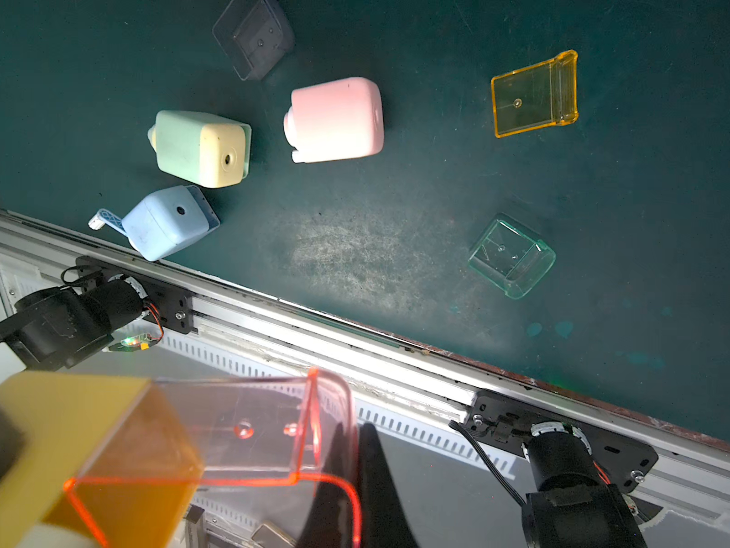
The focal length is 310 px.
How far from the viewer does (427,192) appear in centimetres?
31.6

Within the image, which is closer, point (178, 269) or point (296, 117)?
point (296, 117)

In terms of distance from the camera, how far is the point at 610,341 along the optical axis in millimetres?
326

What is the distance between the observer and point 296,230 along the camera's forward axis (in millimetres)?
364

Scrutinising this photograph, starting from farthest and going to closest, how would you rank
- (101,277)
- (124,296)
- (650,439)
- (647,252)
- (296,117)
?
(101,277) > (124,296) > (650,439) > (647,252) > (296,117)

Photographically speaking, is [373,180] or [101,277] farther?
[101,277]

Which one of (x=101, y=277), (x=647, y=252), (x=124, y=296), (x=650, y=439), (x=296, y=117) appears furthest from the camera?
(x=101, y=277)

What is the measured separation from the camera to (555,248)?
308 mm

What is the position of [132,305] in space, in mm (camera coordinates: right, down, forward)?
(-325, 40, 411)

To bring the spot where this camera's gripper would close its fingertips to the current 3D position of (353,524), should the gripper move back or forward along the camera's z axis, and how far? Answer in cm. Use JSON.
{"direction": "back", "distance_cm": 3.0}

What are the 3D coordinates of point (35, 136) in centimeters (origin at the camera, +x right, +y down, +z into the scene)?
(-46.8, -18.2, 40.7)

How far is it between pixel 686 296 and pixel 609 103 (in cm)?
18.0

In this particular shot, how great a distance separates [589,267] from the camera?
12.06 inches

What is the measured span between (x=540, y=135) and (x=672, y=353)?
238mm

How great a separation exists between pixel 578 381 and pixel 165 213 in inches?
18.57

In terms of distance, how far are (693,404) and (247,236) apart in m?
0.51

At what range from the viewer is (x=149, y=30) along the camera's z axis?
1.052 feet

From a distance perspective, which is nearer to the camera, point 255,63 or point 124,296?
point 255,63

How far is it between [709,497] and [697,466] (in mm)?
43

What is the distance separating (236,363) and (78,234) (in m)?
0.31

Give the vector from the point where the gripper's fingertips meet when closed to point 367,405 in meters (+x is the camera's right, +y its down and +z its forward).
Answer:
(0.008, 0.120, 0.332)

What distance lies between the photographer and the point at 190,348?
0.47 metres

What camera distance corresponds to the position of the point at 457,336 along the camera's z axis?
36.4 cm

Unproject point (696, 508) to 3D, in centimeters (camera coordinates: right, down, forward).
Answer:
(36.9, 24.6, 37.0)

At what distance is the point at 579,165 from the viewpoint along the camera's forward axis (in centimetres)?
28.0

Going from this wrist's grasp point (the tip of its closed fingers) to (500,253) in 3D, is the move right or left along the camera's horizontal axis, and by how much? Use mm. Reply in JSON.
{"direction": "right", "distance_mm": 141}

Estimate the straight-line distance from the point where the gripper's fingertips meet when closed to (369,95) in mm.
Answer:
221
